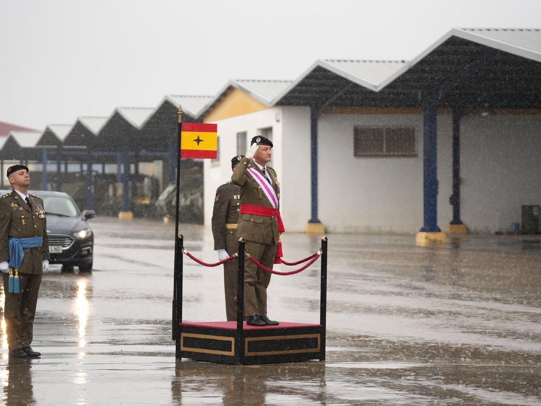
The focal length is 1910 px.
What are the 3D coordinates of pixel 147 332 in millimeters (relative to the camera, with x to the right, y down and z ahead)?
(-1315, 1388, 20422)

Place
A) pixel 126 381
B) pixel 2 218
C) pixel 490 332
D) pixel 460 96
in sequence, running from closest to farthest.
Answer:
pixel 126 381 → pixel 2 218 → pixel 490 332 → pixel 460 96

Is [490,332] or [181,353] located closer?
[181,353]

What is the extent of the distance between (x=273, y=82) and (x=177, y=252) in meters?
61.7

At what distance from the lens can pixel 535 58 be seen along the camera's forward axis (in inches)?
1668

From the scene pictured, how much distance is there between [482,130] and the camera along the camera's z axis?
72216 mm

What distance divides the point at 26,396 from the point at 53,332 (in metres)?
7.09

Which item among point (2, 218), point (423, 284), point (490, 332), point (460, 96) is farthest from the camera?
point (460, 96)

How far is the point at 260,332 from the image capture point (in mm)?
16195

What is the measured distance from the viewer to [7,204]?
57.0ft

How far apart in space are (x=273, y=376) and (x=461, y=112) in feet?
186

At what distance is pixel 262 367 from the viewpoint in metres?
16.0

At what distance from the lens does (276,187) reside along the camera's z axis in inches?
674

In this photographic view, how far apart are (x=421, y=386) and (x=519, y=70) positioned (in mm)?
41479

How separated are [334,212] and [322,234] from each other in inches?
77.3

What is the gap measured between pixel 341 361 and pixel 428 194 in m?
39.3

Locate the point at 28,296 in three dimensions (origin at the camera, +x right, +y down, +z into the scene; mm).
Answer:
(-2226, 858, 17554)

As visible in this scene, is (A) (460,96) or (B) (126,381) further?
(A) (460,96)

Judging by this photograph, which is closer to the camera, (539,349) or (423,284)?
(539,349)

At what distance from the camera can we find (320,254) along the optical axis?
55.6 feet

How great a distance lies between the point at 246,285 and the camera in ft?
55.4

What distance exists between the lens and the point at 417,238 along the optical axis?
56.5 meters

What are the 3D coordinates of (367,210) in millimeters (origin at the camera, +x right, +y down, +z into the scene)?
(3626, 286, 71084)
